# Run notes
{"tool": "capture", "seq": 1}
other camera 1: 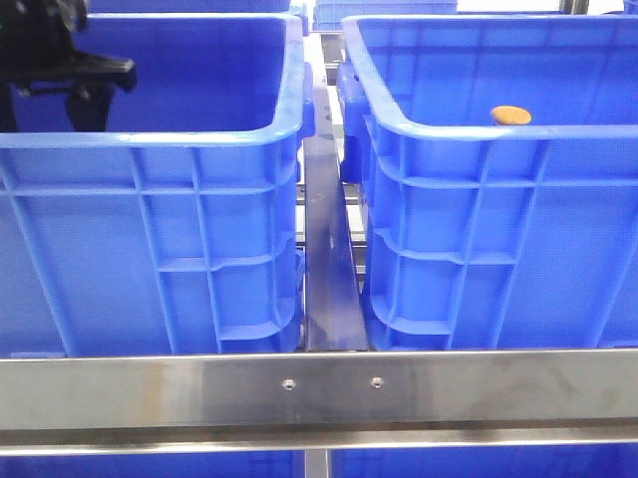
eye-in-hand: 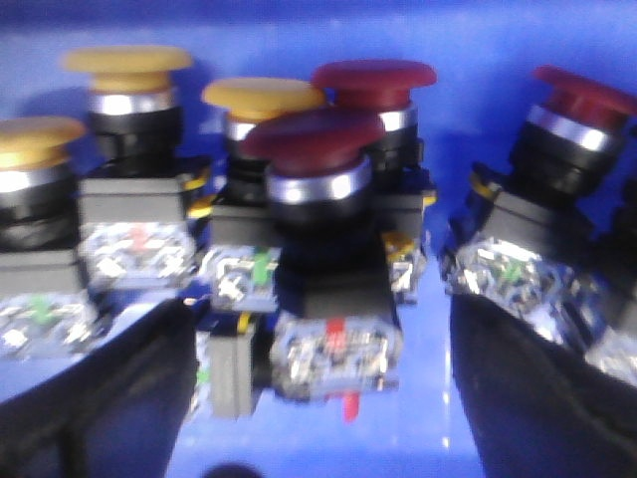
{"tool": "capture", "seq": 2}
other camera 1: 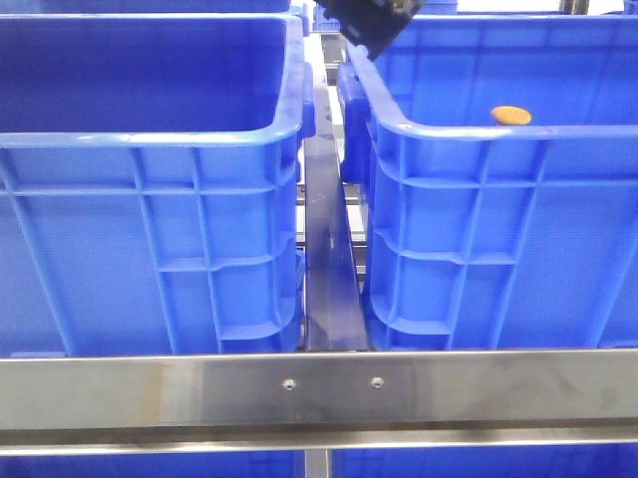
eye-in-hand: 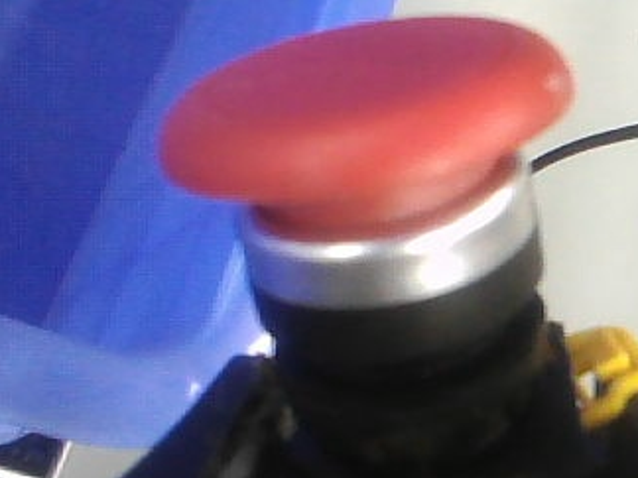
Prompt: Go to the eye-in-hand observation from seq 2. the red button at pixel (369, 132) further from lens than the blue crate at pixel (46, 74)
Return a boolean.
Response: false

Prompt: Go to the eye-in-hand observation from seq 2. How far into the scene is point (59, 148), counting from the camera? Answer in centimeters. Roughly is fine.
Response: about 33cm

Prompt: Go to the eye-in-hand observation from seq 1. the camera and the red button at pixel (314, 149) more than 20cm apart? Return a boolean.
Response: false

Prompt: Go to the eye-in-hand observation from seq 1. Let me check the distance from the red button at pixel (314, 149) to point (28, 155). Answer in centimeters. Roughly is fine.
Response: about 9cm

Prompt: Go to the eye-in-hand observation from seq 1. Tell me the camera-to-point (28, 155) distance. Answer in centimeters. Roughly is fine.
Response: about 15cm

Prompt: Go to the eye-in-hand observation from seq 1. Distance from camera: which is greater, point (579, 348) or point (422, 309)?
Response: point (422, 309)

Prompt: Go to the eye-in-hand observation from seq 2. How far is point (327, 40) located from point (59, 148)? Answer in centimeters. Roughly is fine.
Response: about 25cm

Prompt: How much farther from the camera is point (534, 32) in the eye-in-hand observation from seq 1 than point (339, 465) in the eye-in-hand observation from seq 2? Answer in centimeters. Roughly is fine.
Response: 6cm

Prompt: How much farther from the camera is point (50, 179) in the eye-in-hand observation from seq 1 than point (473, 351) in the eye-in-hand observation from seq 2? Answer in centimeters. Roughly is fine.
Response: 6cm

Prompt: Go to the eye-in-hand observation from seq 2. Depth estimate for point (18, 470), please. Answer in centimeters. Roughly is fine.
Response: about 29cm

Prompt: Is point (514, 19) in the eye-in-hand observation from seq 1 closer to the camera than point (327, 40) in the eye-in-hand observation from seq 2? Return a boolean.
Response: false

